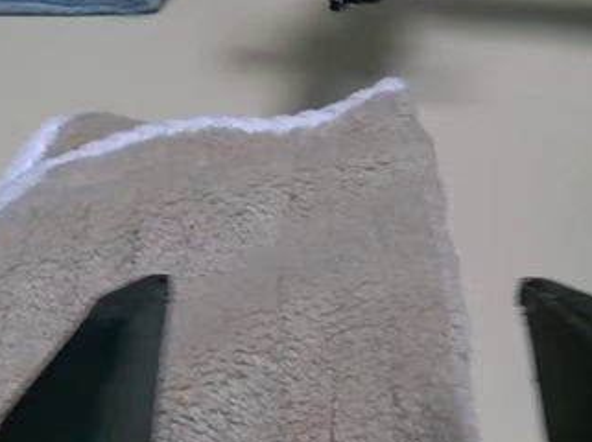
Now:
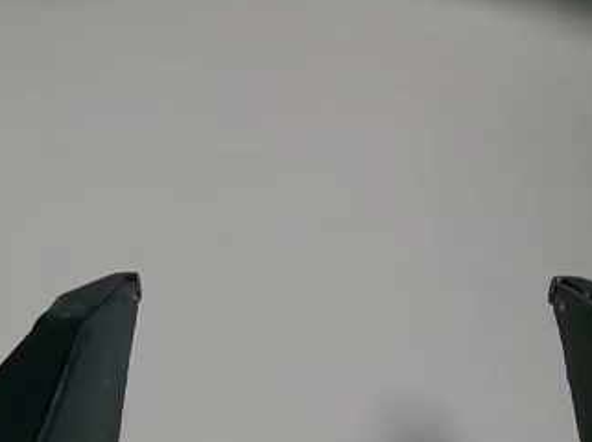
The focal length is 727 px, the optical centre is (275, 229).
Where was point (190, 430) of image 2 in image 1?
out of view
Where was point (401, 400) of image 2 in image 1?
out of view
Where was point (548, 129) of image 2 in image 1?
out of view
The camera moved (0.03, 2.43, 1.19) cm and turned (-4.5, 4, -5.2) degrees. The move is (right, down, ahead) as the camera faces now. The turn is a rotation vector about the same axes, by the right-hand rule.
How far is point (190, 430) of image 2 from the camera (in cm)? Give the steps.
Match in image 1: out of view, so can't triangulate
Depth ≈ 15.9 cm
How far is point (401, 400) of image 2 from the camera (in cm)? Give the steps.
Match in image 1: out of view, so can't triangulate
Depth ≈ 17.1 cm
